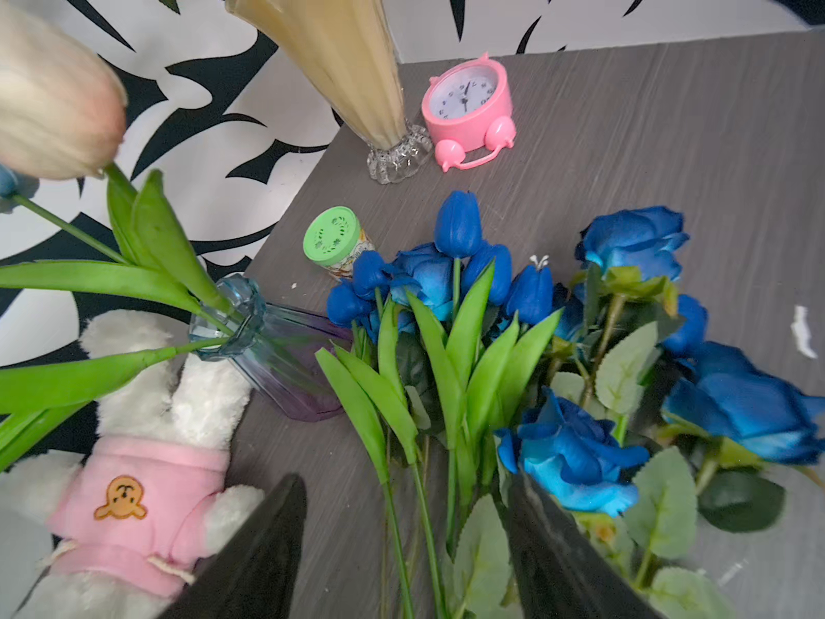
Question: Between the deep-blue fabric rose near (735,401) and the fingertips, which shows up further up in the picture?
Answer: The deep-blue fabric rose near (735,401).

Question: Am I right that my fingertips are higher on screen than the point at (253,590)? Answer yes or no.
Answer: Yes.

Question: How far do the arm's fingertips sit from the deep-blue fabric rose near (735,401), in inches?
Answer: 7.7

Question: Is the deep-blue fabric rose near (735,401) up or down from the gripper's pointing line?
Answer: down

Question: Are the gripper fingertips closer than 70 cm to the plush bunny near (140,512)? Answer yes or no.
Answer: Yes.

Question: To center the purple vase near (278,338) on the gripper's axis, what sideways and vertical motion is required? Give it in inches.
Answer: left by 3.5 / down by 2.0

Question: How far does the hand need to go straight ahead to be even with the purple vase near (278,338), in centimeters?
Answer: 14.9

